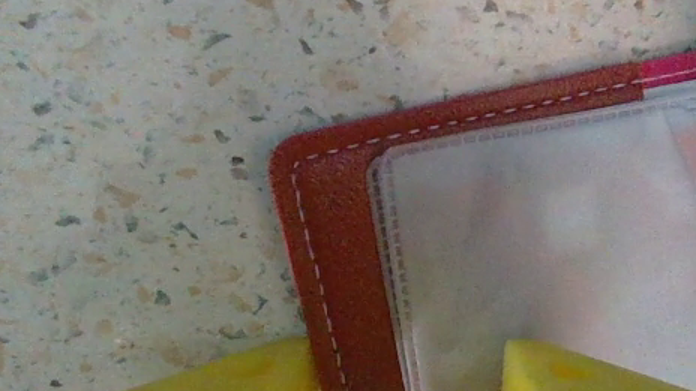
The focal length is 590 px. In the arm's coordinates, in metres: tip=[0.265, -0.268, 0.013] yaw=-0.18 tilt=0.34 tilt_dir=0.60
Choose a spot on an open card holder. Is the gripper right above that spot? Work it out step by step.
Open card holder: at (342, 246)
Going straight down, the gripper lands at: (408, 366)
Error right in the image ≈ -0.010 m
Error up in the image ≈ 0.022 m
Image right, in the arm's axes = (cos(yaw), sin(yaw)) = (cos(-0.18), sin(-0.18)) = (0.984, -0.179)
Image up, in the arm's axes = (-sin(yaw), cos(yaw)) = (0.179, 0.984)
Move = error right × image right + error up × image up = -0.010 × (0.984, -0.179) + 0.022 × (0.179, 0.984) = (-0.006, 0.023) m
New position = tip + move = (0.265, -0.268) + (-0.006, 0.023) = (0.259, -0.245) m
Distance to move = √((-0.006)² + 0.023²) = 0.024 m
Lined up (within 0.02 m)? 0.024 ≥ 0.02, so no
